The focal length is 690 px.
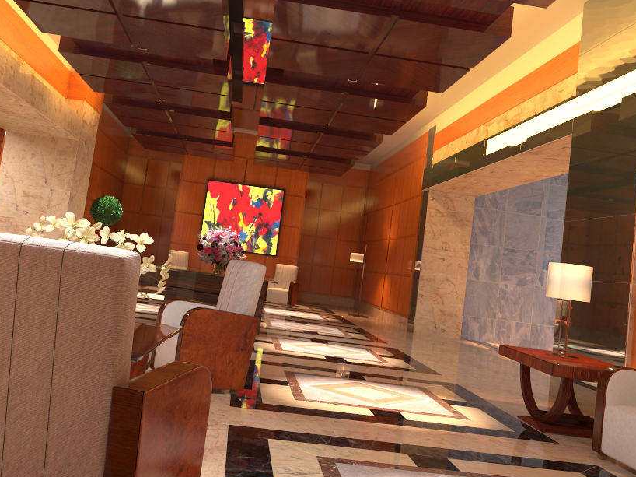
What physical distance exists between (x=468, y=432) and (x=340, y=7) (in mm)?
3681

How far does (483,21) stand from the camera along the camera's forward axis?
6.16 metres

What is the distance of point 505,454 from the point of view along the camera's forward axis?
4370mm

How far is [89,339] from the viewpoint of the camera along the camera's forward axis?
6.61ft

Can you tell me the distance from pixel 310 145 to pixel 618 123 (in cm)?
731

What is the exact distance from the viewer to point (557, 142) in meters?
7.83

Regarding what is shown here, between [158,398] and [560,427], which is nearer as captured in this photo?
[158,398]

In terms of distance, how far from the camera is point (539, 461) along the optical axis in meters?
4.31

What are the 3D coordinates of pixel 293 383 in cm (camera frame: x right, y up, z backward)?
(-21, -122, -590)

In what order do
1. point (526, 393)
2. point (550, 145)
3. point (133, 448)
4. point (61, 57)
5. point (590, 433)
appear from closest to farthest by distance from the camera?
point (133, 448) → point (590, 433) → point (526, 393) → point (550, 145) → point (61, 57)

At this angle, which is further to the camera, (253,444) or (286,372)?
(286,372)

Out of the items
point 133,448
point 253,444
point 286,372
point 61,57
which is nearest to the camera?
point 133,448

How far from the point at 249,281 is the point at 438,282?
8.51 m

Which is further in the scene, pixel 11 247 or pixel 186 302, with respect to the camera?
pixel 186 302

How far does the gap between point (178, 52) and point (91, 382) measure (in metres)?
6.57

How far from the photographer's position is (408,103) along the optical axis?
9044 mm

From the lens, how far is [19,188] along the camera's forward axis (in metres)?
12.4

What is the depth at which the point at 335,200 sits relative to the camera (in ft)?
65.6

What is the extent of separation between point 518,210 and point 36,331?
12.5 m

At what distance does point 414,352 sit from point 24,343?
802 cm

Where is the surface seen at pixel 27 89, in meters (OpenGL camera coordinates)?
(-4.04, 2.06, -9.39)

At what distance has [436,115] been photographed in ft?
43.3

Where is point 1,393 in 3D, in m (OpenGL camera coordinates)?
(-0.96, -0.47, -2.10)
